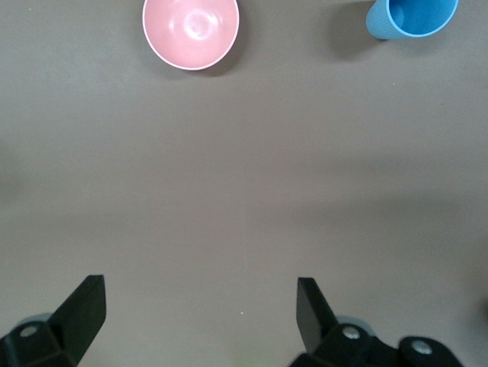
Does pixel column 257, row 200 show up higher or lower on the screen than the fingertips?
In the camera image, pixel column 257, row 200 appears higher than the fingertips.
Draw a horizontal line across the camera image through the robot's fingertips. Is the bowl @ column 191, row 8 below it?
No.
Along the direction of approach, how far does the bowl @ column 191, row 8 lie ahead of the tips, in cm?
35.4 cm.
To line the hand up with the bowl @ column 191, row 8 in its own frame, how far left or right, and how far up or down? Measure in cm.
It's 3.8 cm left and 25.5 cm up.
